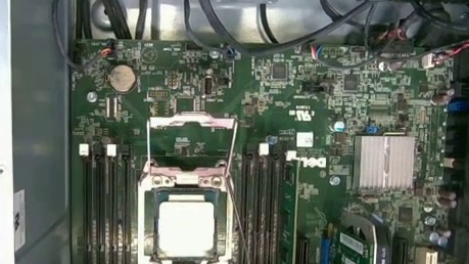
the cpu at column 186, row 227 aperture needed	44mm.
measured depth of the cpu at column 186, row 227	319mm.
